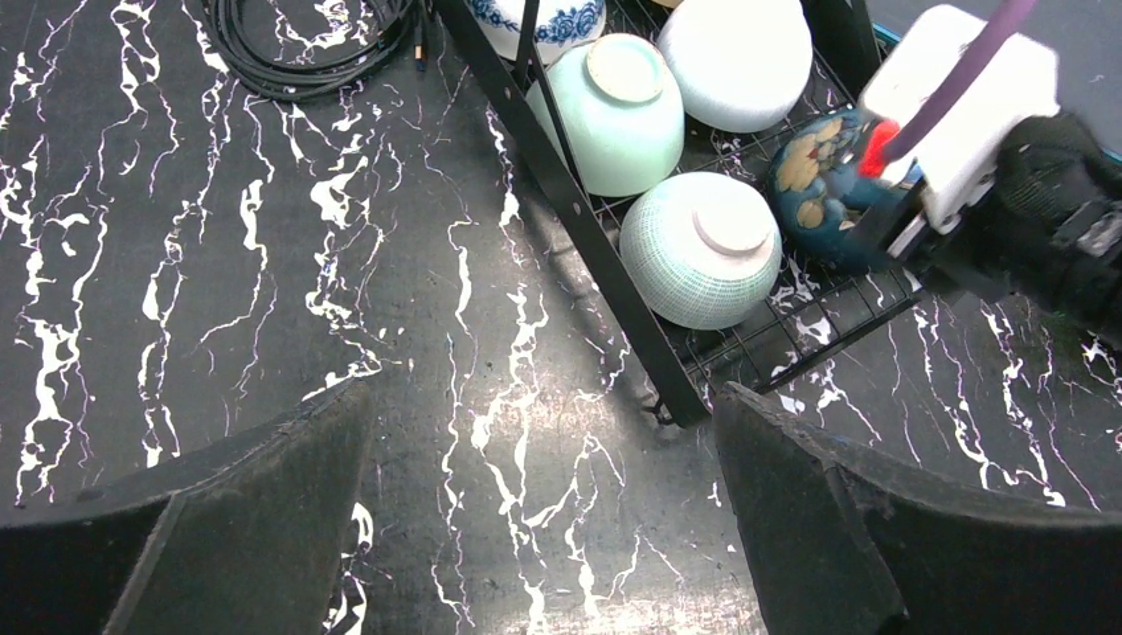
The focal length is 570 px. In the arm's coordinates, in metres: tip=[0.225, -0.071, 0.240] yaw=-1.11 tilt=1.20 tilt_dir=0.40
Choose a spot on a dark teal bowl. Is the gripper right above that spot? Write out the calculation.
Dark teal bowl: at (815, 214)
Where the gripper would land: (488, 463)
Error right in the picture ~ 0.213 m
Error up in the picture ~ 0.161 m
Picture right, in the arm's axes = (cos(yaw), sin(yaw)) = (cos(-1.11), sin(-1.11)) = (0.445, -0.896)
Picture up, in the arm's axes = (-sin(yaw), cos(yaw)) = (0.896, 0.445)
Move = error right * picture right + error up * picture up = 0.213 * (0.445, -0.896) + 0.161 * (0.896, 0.445) = (0.239, -0.119) m
New position = tip + move = (0.225, -0.071) + (0.239, -0.119) = (0.464, -0.190) m
Distance to move = sqrt(0.239**2 + (-0.119)**2) = 0.267 m
Lined up (within 0.02 m)? 0.267 >= 0.02, so no
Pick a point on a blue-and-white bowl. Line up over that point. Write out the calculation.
Blue-and-white bowl: at (566, 32)
Where the gripper would land: (488, 463)
Error right in the picture ~ 0.043 m
Error up in the picture ~ 0.299 m
Picture right, in the arm's axes = (cos(yaw), sin(yaw)) = (cos(-1.11), sin(-1.11)) = (0.445, -0.896)
Picture up, in the arm's axes = (-sin(yaw), cos(yaw)) = (0.896, 0.445)
Move = error right * picture right + error up * picture up = 0.043 * (0.445, -0.896) + 0.299 * (0.896, 0.445) = (0.287, 0.095) m
New position = tip + move = (0.225, -0.071) + (0.287, 0.095) = (0.512, 0.024) m
Distance to move = sqrt(0.287**2 + 0.095**2) = 0.302 m
Lined up to begin with (within 0.02 m)? 0.302 >= 0.02, so no
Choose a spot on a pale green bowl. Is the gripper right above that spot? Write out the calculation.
Pale green bowl: at (613, 85)
Where the gripper would land: (488, 463)
Error right in the picture ~ 0.067 m
Error up in the picture ~ 0.230 m
Picture right, in the arm's axes = (cos(yaw), sin(yaw)) = (cos(-1.11), sin(-1.11)) = (0.445, -0.896)
Picture up, in the arm's axes = (-sin(yaw), cos(yaw)) = (0.896, 0.445)
Move = error right * picture right + error up * picture up = 0.067 * (0.445, -0.896) + 0.230 * (0.896, 0.445) = (0.236, 0.042) m
New position = tip + move = (0.225, -0.071) + (0.236, 0.042) = (0.461, -0.029) m
Distance to move = sqrt(0.236**2 + 0.042**2) = 0.240 m
Lined up (within 0.02 m)? 0.240 >= 0.02, so no
